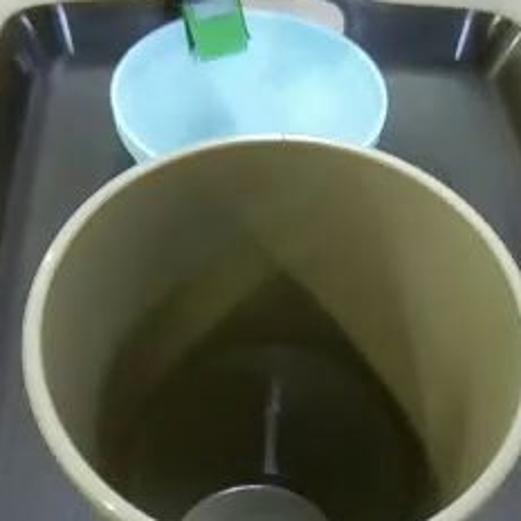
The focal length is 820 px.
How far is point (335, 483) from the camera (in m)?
0.267
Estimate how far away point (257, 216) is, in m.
0.169
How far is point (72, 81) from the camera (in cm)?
40.0
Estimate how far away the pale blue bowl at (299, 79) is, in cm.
34.4
